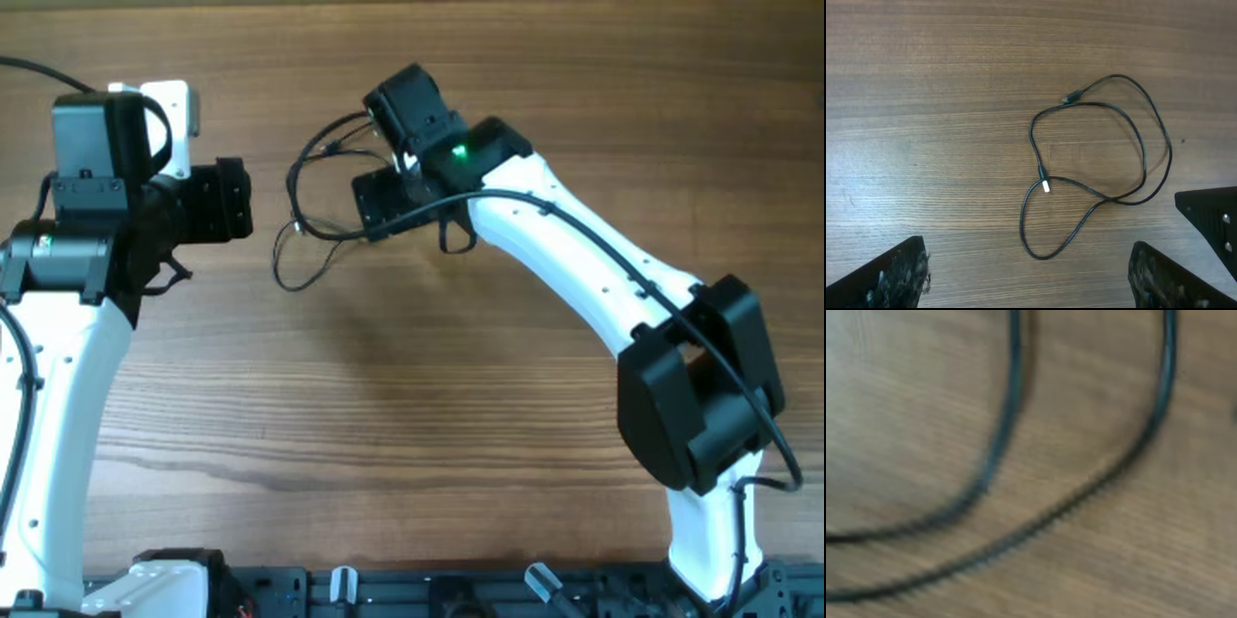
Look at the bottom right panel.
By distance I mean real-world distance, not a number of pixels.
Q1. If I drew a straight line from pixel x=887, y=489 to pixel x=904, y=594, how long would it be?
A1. That's roughly 30 millimetres.

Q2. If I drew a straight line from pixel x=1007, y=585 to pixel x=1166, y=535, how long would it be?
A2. That's roughly 47 millimetres.

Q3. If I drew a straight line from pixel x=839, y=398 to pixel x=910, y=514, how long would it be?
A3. That's roughly 39 millimetres.

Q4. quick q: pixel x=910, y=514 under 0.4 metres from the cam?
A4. Yes

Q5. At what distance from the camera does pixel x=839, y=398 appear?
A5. Roughly 193 millimetres.

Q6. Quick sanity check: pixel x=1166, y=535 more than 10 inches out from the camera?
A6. No

